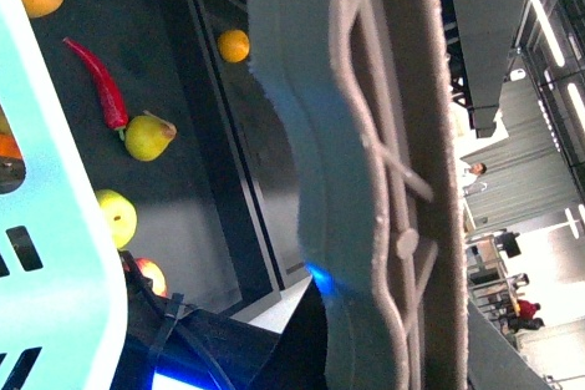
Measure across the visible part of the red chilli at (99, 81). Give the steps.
Actual size ≈ 13.4 cm
Edges: (81, 45), (123, 127)
Apparent size = √((123 − 81)² + (127 − 45)²) = 92 px
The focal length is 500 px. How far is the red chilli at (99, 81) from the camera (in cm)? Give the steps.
Distance = focal length × actual size ÷ apparent size = 500 × 13.4 ÷ 92 = 72.8 cm
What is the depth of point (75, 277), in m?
0.223
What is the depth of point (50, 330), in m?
0.223
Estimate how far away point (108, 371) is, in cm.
20.7
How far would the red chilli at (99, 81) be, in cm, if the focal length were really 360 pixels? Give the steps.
Distance = focal length × actual size ÷ apparent size = 360 × 13.4 ÷ 92 = 52.4 cm
